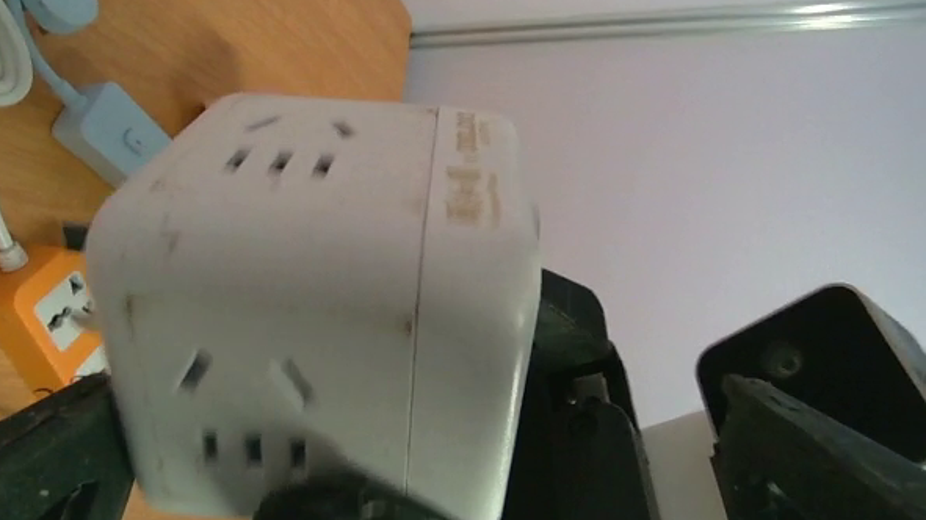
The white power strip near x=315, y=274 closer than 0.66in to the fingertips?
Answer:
no
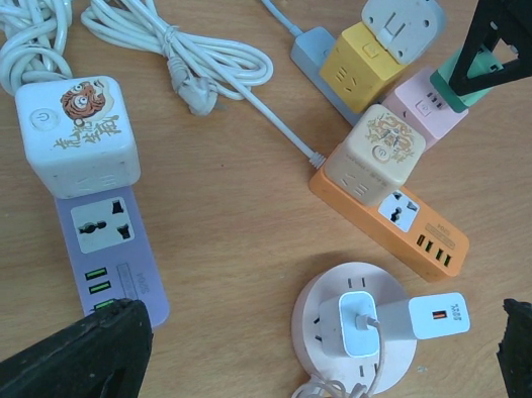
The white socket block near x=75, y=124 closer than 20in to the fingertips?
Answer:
yes
